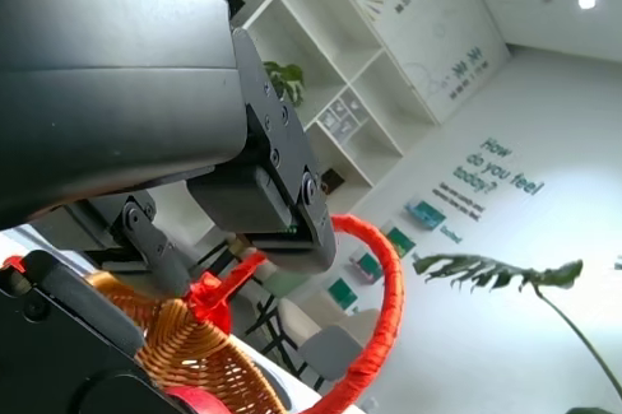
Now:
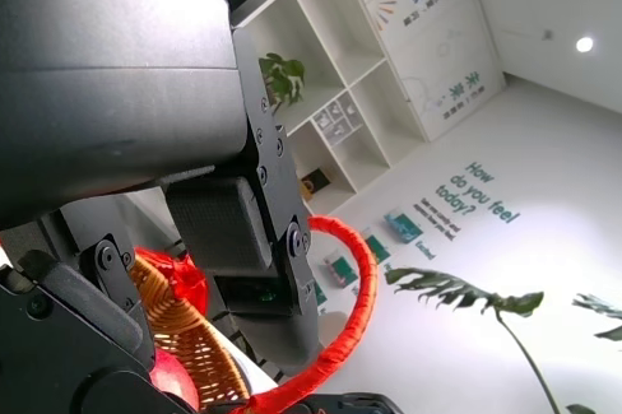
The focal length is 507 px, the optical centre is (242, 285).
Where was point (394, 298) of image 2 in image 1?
[426, 288]
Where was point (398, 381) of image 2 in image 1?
[442, 371]
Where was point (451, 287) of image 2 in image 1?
[484, 268]
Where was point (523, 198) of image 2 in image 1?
[544, 166]
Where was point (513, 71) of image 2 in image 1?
[515, 41]
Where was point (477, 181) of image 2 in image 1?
[494, 157]
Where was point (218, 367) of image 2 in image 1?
[252, 387]
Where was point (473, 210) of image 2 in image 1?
[495, 187]
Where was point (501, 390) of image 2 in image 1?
[552, 367]
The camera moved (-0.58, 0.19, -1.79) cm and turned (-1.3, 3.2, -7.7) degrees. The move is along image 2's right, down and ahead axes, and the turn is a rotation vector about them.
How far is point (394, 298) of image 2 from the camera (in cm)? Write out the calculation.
Match in image 1: (426, 288)
Lens distortion: small
Corrected for the turn = (426, 288) rotated by (1.3, -3.2, 7.7) degrees = (393, 299)
Parallax in x = 393 - 394 = -1 px, too small to triangulate
Estimated depth: about 340.5 cm
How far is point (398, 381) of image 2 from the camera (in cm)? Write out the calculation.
Match in image 1: (442, 371)
Lens distortion: small
Corrected for the turn = (442, 371) rotated by (1.3, -3.2, 7.7) degrees = (397, 381)
Parallax in x = 397 - 398 = -1 px, too small to triangulate
Estimated depth: about 305.1 cm
